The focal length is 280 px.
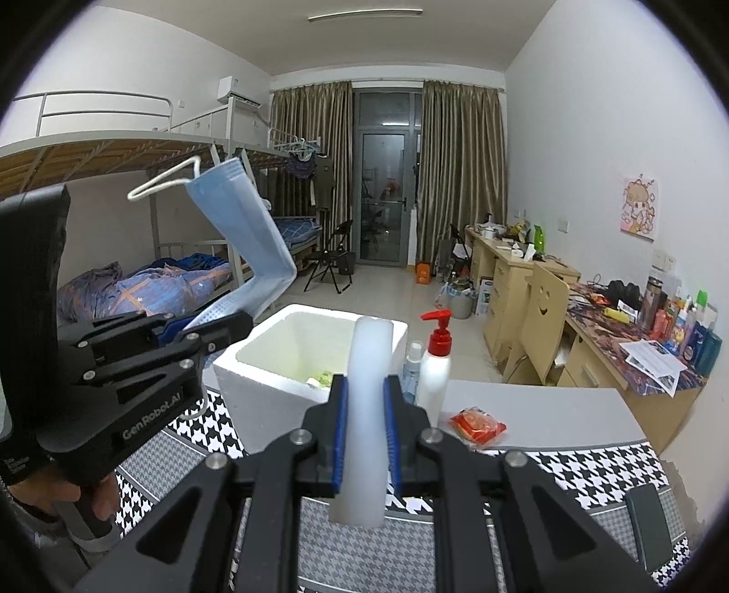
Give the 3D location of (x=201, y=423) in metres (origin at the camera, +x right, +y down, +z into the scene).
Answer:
(-0.262, 0.181, 0.367)

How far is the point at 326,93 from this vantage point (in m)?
3.00

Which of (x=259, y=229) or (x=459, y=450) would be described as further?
(x=259, y=229)

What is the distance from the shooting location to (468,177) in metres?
3.16

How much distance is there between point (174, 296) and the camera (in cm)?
117.4

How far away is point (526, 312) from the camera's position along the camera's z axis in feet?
4.18

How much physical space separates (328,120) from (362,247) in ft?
6.37

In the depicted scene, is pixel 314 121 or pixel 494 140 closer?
pixel 494 140

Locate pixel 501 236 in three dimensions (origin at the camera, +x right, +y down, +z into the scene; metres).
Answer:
(1.385, -0.752, 2.526)

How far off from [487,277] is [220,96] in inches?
139.79

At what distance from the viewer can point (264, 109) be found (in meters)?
3.09

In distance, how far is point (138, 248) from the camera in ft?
5.90

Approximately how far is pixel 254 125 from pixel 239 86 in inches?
26.88

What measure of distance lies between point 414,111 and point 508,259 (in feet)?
9.19

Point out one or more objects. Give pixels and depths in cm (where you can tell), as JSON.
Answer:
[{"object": "white foam stick", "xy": [367, 410], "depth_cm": 11.3}, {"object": "grey table", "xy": [546, 415], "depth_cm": 39.3}, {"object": "white foam box", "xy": [254, 378], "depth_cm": 24.4}, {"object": "white pump bottle", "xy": [435, 364], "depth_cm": 31.2}, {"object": "small clear bottle", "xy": [413, 364]}, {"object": "red snack packet", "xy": [478, 427], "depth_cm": 36.1}]

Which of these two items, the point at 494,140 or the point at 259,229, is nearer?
the point at 259,229

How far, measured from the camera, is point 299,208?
3.72 metres

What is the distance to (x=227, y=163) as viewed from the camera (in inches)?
5.14
